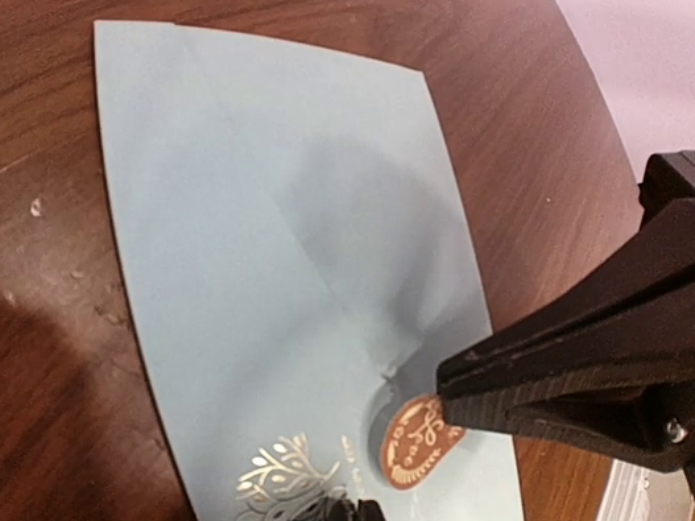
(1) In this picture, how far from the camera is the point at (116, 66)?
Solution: 79 millimeters
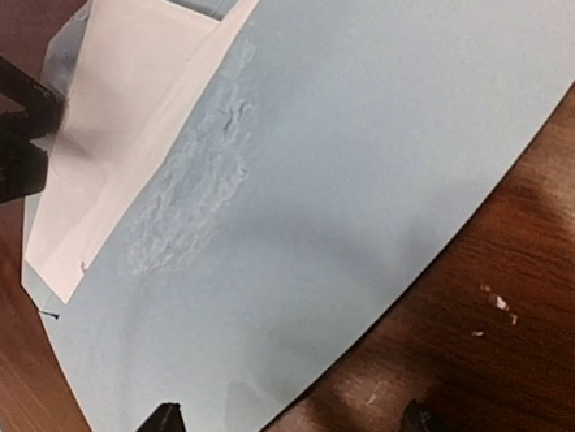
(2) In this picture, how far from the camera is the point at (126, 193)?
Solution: 155 millimeters
